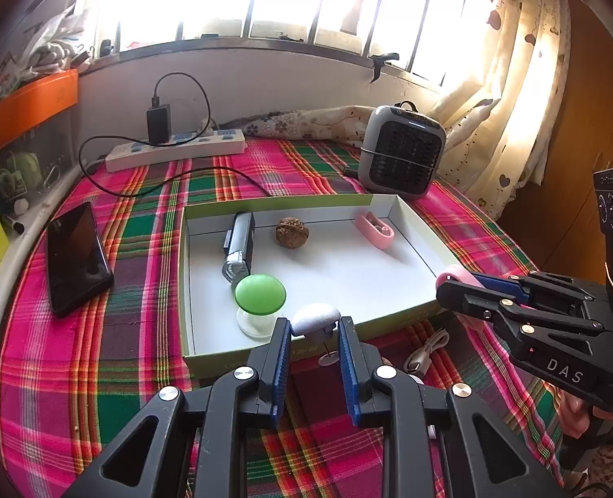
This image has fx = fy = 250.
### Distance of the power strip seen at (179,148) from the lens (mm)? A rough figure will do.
352 millimeters

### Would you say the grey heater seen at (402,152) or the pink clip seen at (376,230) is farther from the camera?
the grey heater

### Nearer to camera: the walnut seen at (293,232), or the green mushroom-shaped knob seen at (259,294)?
the green mushroom-shaped knob

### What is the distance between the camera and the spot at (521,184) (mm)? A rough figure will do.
689 millimeters

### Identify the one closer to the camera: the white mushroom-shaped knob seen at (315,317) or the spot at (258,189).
the white mushroom-shaped knob seen at (315,317)

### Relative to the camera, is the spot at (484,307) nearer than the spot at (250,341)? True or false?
true

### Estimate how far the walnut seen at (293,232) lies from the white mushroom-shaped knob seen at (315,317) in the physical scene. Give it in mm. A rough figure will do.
120 millimeters

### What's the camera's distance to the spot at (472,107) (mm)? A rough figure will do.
457 millimeters

